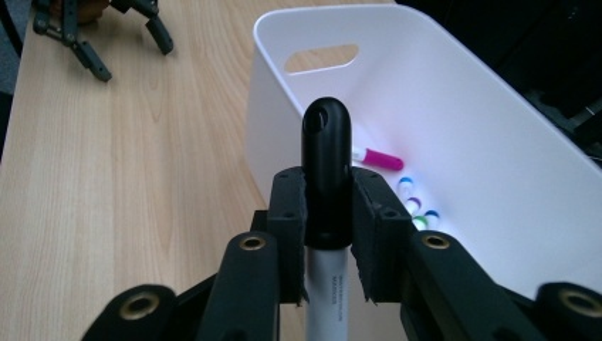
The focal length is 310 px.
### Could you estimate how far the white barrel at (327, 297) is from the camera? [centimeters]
Roughly 9.8 centimeters.

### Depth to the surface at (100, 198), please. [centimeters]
Roughly 26.5 centimeters.

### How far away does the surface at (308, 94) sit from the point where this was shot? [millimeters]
Roughly 316 millimeters.

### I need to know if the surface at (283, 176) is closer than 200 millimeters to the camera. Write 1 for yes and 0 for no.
1

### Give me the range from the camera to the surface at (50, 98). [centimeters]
Roughly 30.8 centimeters.

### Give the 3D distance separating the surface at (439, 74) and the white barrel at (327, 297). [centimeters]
Roughly 26.3 centimeters.

